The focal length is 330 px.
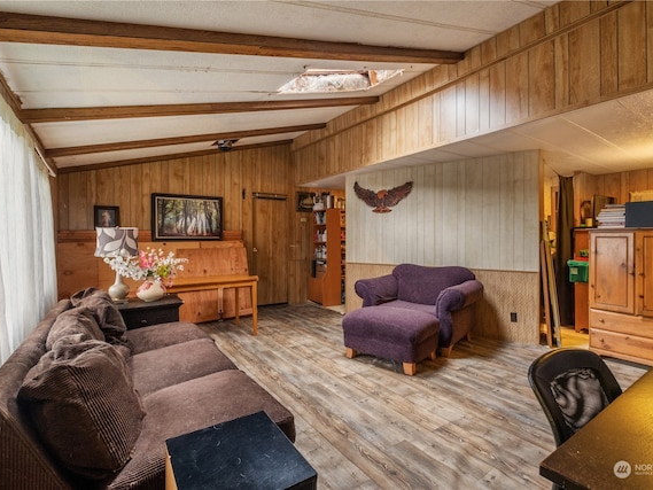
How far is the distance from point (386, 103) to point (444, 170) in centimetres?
113

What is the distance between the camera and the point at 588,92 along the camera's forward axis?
93.0 inches

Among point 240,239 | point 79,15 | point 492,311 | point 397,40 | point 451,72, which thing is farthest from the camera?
point 240,239

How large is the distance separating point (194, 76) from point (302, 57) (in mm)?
831

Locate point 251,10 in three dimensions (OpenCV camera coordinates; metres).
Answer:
(-0.42, -1.32, 1.89)

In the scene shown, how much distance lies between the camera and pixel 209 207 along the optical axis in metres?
5.54

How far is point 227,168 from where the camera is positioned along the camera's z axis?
577 centimetres

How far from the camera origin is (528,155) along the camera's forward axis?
360 cm

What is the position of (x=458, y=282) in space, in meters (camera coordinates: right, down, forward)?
(1.49, 0.43, 3.73)

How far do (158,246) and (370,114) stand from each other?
361 cm

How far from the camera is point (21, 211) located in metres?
2.10

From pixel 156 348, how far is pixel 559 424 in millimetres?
2511

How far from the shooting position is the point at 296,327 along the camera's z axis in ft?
15.4

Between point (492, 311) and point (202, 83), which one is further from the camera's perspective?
point (492, 311)

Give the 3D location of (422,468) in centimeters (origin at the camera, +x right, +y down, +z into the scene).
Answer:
(51, 119, 176)

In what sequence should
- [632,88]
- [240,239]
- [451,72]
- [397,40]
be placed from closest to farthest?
[632,88]
[397,40]
[451,72]
[240,239]

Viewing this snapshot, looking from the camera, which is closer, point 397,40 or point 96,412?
point 96,412

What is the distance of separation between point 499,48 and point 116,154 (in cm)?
453

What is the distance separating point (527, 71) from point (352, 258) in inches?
135

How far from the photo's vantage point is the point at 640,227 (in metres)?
3.02

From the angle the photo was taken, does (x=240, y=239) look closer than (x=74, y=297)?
No

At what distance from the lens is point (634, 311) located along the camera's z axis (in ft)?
10.0

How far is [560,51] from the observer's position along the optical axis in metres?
2.49
